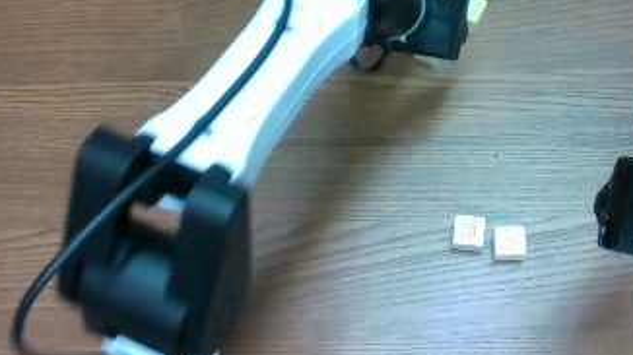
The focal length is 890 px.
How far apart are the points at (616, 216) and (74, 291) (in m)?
0.353
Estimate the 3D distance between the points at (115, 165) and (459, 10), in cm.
39.4
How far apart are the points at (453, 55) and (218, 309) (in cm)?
36.0
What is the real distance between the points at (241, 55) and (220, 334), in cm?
16.3
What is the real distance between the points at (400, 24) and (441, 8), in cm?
5.9
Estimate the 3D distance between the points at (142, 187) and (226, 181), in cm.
7.5
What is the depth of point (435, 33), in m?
0.767
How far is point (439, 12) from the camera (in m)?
0.768
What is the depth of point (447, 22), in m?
0.765
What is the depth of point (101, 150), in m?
0.465
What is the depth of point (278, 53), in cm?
53.1
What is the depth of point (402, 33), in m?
0.747
